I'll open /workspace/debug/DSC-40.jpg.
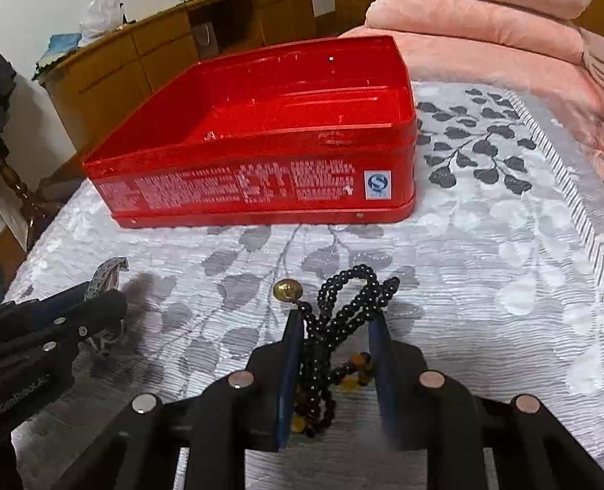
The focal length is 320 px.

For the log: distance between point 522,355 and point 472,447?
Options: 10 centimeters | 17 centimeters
10 centimeters
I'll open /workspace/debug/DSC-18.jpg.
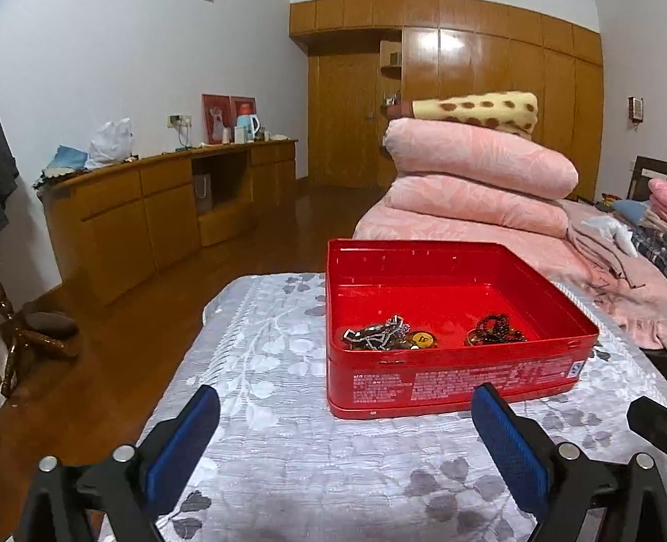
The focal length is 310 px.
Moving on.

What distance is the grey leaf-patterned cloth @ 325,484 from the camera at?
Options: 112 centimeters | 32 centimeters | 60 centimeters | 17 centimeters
17 centimeters
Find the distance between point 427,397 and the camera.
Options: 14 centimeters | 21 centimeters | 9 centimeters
21 centimeters
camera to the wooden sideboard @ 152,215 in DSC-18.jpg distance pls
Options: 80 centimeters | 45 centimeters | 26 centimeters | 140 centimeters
140 centimeters
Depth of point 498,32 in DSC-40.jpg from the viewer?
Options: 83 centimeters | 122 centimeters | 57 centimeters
57 centimeters
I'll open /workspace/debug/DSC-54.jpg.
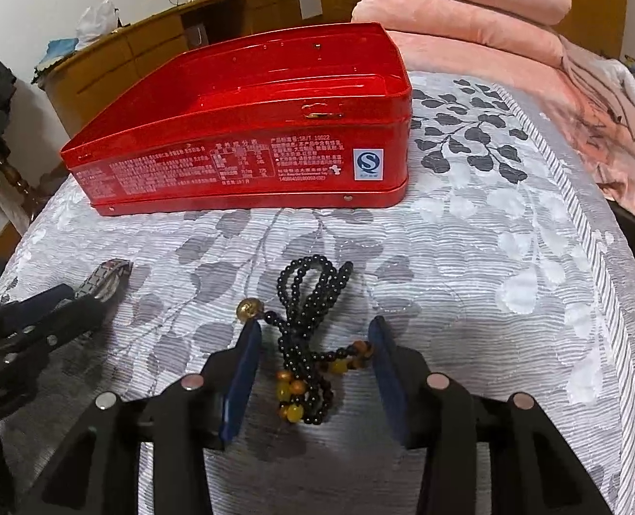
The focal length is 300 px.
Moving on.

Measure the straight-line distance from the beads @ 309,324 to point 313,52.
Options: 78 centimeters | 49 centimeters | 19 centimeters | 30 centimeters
30 centimeters
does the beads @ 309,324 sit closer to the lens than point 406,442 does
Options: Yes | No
No
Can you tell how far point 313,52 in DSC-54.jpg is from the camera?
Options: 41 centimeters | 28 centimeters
28 centimeters
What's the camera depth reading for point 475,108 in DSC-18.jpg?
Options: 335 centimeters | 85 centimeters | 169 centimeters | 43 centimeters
85 centimeters
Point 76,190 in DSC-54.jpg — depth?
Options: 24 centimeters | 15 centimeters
24 centimeters
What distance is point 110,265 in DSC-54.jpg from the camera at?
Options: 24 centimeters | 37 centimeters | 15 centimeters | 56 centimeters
15 centimeters
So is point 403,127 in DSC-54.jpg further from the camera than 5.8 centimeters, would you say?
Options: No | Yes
Yes
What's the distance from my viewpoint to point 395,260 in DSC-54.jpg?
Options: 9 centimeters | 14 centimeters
14 centimeters
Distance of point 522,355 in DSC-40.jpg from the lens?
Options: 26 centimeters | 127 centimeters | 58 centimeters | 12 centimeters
12 centimeters
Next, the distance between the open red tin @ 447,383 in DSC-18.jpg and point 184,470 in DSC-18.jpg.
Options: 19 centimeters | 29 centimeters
19 centimeters
